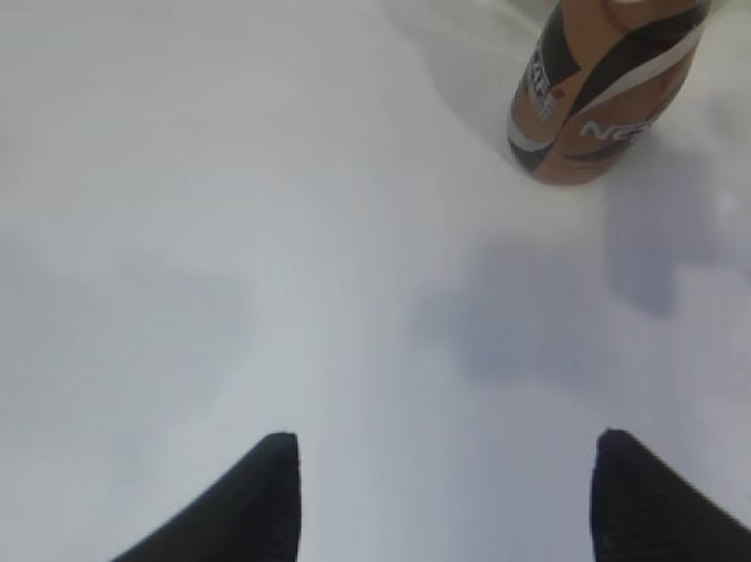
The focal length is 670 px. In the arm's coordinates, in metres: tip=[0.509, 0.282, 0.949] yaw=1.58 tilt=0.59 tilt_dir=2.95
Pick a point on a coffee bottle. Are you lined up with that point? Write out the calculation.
Coffee bottle: at (599, 95)
Spot straight below the gripper: (386, 460)
Gap right in the picture ≈ 0.069 m
Gap up in the picture ≈ 0.132 m
Picture right, in the arm's axes = (cos(yaw), sin(yaw)) = (cos(1.58), sin(1.58)) = (-0.009, 1.000)
Picture up, in the arm's axes = (-sin(yaw), cos(yaw)) = (-1.000, -0.009)
Move = gap right × picture right + gap up × picture up = 0.069 × (-0.009, 1.000) + 0.132 × (-1.000, -0.009) = (-0.133, 0.068) m
New position = tip + move = (0.509, 0.282) + (-0.133, 0.068) = (0.376, 0.350) m
Distance to move = √((-0.133)² + 0.068²) = 0.149 m
Lined up (within 0.02 m)? 0.149 ≥ 0.02, so no
